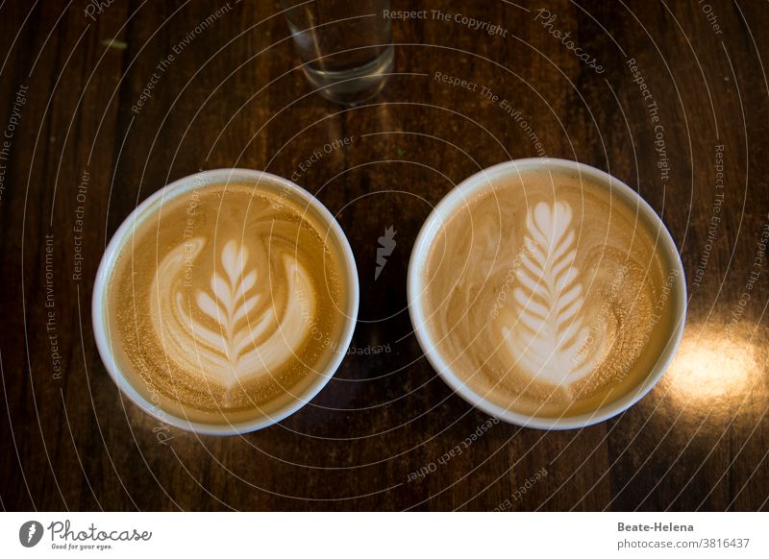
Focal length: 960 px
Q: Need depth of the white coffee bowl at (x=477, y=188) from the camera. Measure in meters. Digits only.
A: 0.386
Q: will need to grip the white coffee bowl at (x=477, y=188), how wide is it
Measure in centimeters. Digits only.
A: 11.0
